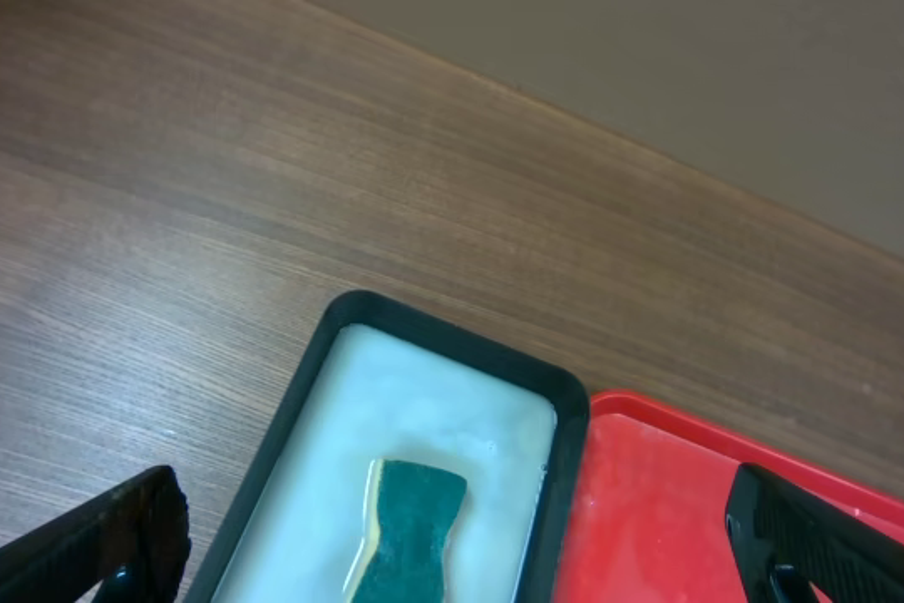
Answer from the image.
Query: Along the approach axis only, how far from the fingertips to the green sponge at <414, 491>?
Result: 17.1 cm.
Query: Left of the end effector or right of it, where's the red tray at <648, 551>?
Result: Right.
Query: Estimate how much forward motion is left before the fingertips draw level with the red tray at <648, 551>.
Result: 18.6 cm.
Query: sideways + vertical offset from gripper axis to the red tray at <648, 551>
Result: Right 13.0 cm, down 24.3 cm.
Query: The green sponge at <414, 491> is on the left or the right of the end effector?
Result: Left.
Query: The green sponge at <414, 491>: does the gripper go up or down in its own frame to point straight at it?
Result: Down.
